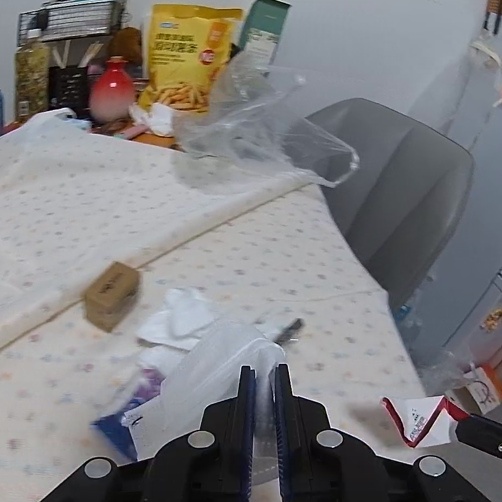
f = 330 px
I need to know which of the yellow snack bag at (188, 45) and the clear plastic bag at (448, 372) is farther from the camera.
clear plastic bag

